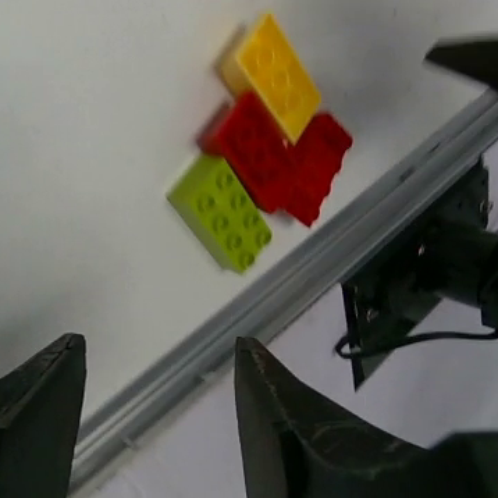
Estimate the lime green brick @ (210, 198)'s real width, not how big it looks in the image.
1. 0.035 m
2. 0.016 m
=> 1
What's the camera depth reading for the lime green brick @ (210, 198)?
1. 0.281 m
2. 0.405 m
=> 1
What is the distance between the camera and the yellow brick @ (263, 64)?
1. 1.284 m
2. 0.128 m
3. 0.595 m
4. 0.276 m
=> 4
